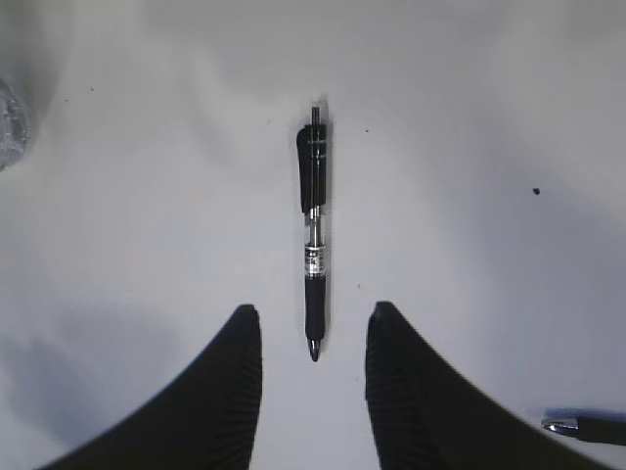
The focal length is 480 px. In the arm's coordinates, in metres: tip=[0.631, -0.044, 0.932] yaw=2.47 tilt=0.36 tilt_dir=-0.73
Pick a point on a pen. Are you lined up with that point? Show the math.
Pen: at (311, 137)
Where the gripper would land: (402, 164)
Offset right in the image: about -0.046 m
Offset up in the image: about 0.011 m
Image right, in the arm's axes = (cos(yaw), sin(yaw)) = (cos(2.47), sin(2.47)) = (-0.783, 0.622)
Image up, in the arm's axes = (-sin(yaw), cos(yaw)) = (-0.622, -0.783)
Move = offset right * image right + offset up * image up = -0.046 * (-0.783, 0.622) + 0.011 * (-0.622, -0.783) = (0.029, -0.037) m
New position = tip + move = (0.631, -0.044) + (0.029, -0.037) = (0.660, -0.081) m
Distance to move = sqrt(0.029^2 + (-0.037)^2) = 0.047 m
Lined up (within 0.02 m)? 0.047 >= 0.02, so no
